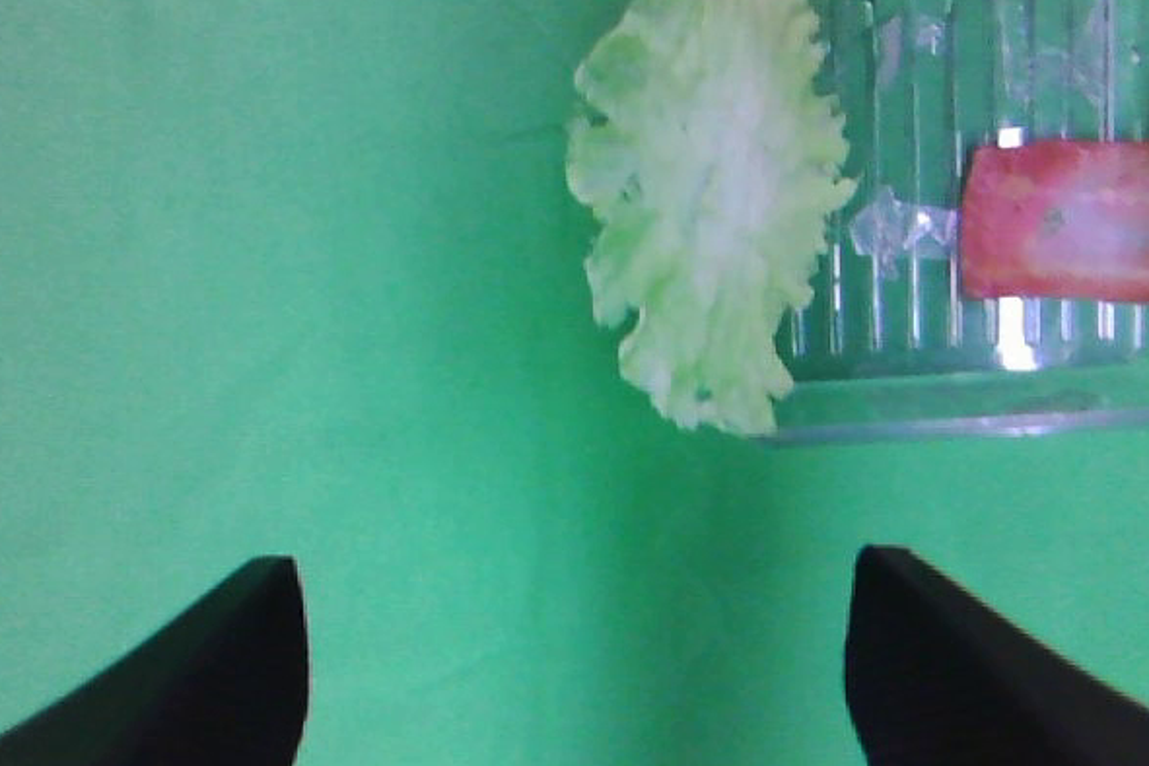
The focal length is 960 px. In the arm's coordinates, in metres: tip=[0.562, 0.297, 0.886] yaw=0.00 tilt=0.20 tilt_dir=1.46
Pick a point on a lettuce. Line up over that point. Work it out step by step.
Lettuce: at (704, 139)
Spot straight below the gripper: (550, 390)
Gap right in the picture ≈ 0.030 m
Gap up in the picture ≈ 0.066 m
Picture right, in the arm's axes = (cos(yaw), sin(yaw)) = (cos(0.00), sin(0.00)) = (1.000, 0.000)
Picture up, in the arm's axes = (-sin(yaw), cos(yaw)) = (0.000, 1.000)
Move = gap right × picture right + gap up × picture up = 0.030 × (1.000, 0.000) + 0.066 × (0.000, 1.000) = (0.030, 0.066) m
New position = tip + move = (0.562, 0.297) + (0.030, 0.066) = (0.592, 0.363) m
Distance to move = √(0.030² + 0.066²) = 0.072 m
Lined up already (within 0.02 m)? 0.072 ≥ 0.02, so no
